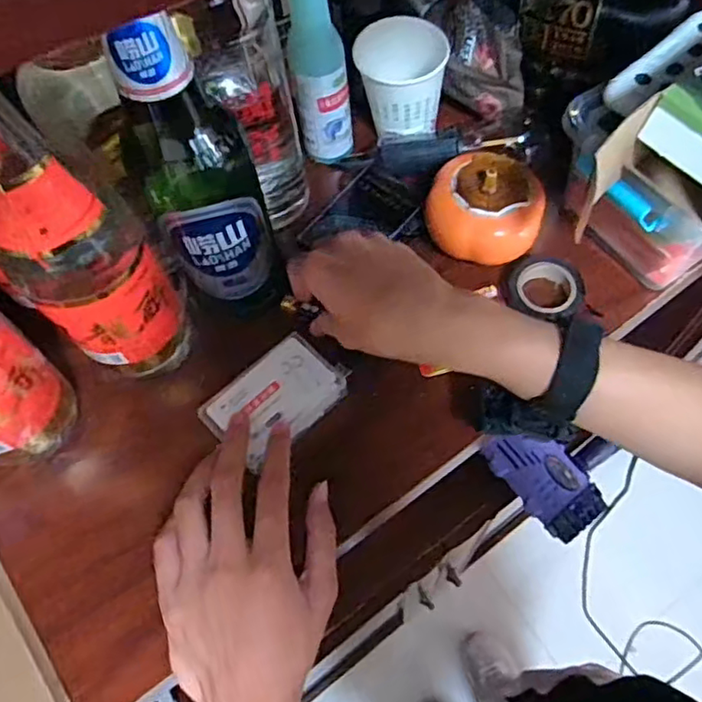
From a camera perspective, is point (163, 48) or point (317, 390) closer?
point (163, 48)

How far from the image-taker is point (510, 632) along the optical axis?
1519 mm

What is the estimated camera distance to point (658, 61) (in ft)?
1.31

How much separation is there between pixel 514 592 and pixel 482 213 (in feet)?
4.41

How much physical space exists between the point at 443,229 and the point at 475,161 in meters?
0.06

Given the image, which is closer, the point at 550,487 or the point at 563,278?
the point at 563,278

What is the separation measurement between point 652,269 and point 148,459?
16.03 inches

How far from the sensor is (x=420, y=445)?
433 mm

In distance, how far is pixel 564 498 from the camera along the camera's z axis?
705 millimetres

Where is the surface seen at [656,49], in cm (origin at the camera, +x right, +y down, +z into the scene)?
(21.9, -21.6, 40.5)

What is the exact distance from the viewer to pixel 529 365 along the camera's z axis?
0.34m

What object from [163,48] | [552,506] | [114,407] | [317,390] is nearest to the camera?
[163,48]

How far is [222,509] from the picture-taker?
14.45 inches

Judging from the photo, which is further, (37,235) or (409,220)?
(409,220)

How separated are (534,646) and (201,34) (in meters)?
1.50

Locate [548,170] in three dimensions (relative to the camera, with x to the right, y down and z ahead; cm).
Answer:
(17.0, -15.5, 50.0)

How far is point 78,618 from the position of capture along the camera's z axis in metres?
0.40

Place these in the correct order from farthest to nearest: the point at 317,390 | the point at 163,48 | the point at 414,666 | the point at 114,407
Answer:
1. the point at 414,666
2. the point at 114,407
3. the point at 317,390
4. the point at 163,48

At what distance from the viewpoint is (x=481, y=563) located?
1582mm

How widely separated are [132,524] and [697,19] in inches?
21.84

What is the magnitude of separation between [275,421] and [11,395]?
0.15 m

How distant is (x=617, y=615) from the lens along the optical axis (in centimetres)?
125.1

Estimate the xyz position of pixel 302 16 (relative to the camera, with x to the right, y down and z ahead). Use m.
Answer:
(-0.033, -0.238, 0.434)
